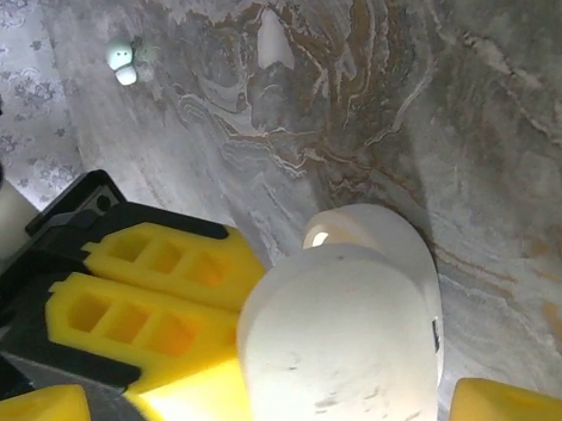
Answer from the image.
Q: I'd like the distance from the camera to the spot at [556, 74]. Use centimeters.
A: 7.8 centimeters.
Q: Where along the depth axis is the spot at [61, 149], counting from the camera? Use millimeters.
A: About 656 millimeters from the camera.
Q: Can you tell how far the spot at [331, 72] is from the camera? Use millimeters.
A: About 127 millimeters from the camera.
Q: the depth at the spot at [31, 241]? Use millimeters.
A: 133 millimeters from the camera.
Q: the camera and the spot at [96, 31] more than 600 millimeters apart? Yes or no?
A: no
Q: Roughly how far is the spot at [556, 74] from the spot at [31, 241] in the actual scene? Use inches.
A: I get 5.3 inches.
